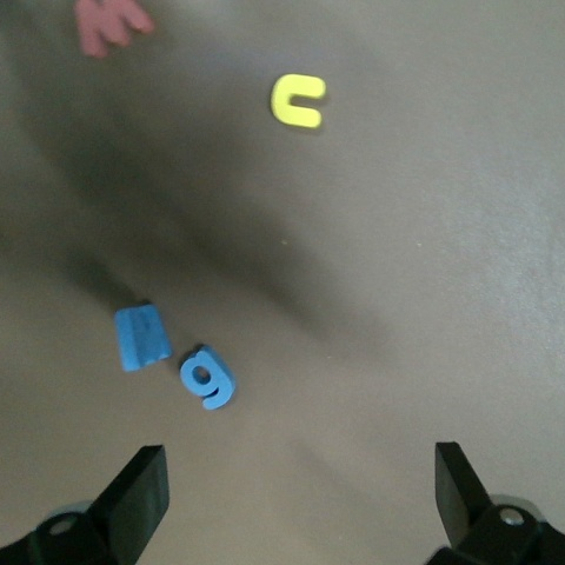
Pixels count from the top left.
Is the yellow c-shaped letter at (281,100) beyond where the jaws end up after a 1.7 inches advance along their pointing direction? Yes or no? yes
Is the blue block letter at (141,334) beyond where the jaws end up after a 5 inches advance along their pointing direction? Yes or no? no
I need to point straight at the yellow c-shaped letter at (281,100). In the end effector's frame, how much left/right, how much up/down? left 1.3 centimeters; up 14.2 centimeters
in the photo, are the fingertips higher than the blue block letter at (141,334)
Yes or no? no
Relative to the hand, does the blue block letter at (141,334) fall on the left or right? left
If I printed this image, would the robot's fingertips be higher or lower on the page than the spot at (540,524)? higher
